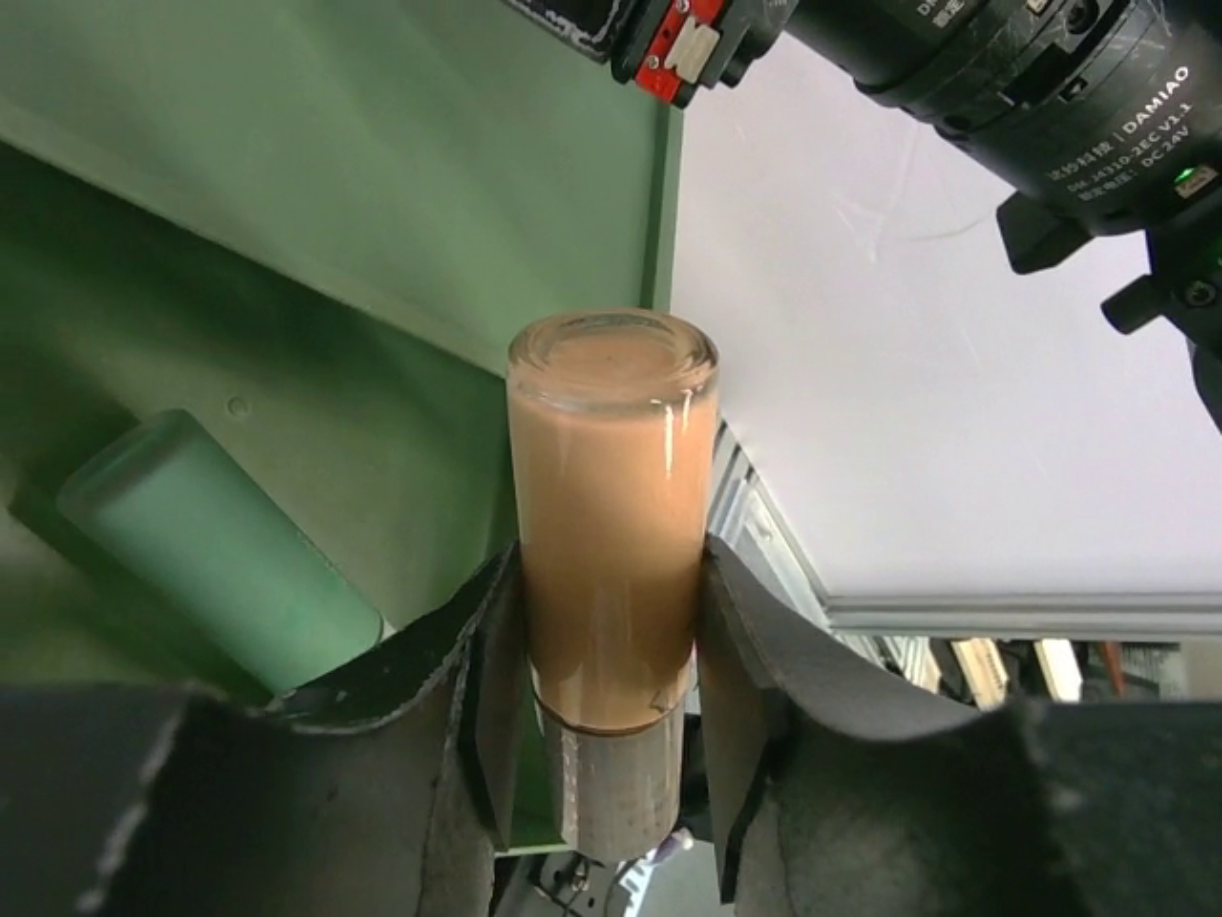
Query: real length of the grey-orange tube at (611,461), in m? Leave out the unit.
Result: 0.073
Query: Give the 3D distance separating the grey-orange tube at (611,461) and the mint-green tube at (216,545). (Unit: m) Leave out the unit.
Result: 0.107
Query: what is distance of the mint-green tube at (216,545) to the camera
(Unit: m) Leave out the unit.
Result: 0.163
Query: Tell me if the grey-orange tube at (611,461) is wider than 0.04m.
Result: no
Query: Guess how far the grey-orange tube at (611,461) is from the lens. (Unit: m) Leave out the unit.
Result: 0.104
